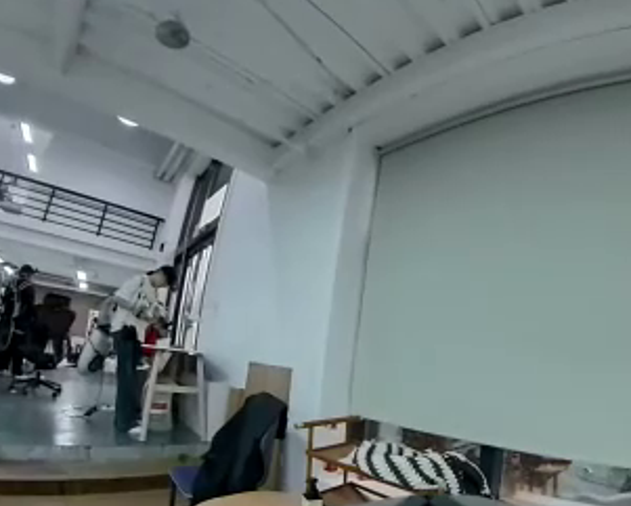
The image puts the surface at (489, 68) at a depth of 1.5 m.
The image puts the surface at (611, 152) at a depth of 1.0 m.
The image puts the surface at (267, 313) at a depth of 2.5 m.
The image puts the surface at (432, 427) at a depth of 1.3 m.
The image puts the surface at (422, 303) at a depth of 1.6 m.
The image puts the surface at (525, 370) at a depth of 1.0 m.
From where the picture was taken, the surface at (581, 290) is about 1.0 m away.
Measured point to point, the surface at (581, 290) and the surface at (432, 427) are 0.9 m apart.
